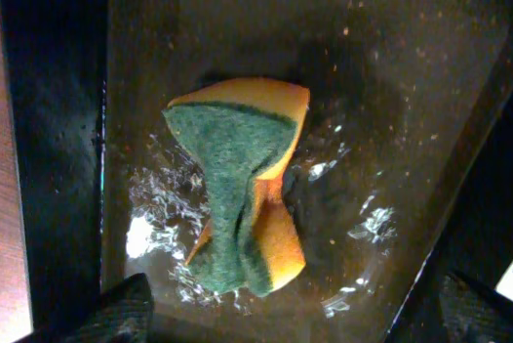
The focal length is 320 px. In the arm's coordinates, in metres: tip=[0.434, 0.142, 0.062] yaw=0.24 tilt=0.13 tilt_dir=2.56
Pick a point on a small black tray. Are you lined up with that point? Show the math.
Small black tray: at (414, 116)
Going straight down, the gripper lands at: (309, 198)
Offset right in the image: about 0.045 m
Offset up in the image: about 0.041 m
Image right, in the arm's axes = (cos(yaw), sin(yaw)) = (cos(0.24), sin(0.24)) = (0.971, 0.238)
Image up, in the arm's axes = (-sin(yaw), cos(yaw)) = (-0.238, 0.971)
Move = offset right * image right + offset up * image up = 0.045 * (0.971, 0.238) + 0.041 * (-0.238, 0.971) = (0.034, 0.051) m
Target = tip + move = (0.434, 0.142) + (0.034, 0.051) = (0.468, 0.193) m
Length of the move = sqrt(0.034^2 + 0.051^2) = 0.061 m
Lined up (within 0.02 m)? 0.061 >= 0.02, so no
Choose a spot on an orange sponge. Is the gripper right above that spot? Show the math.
Orange sponge: at (246, 186)
Going straight down, the gripper lands at: (309, 198)
Offset right in the image: about -0.023 m
Offset up in the image: about 0.017 m
Image right, in the arm's axes = (cos(yaw), sin(yaw)) = (cos(0.24), sin(0.24)) = (0.971, 0.238)
Image up, in the arm's axes = (-sin(yaw), cos(yaw)) = (-0.238, 0.971)
Move = offset right * image right + offset up * image up = -0.023 * (0.971, 0.238) + 0.017 * (-0.238, 0.971) = (-0.026, 0.011) m
Target = tip + move = (0.434, 0.142) + (-0.026, 0.011) = (0.408, 0.153) m
Length of the move = sqrt((-0.026)^2 + 0.011^2) = 0.028 m
Lined up (within 0.02 m)? 0.028 >= 0.02, so no
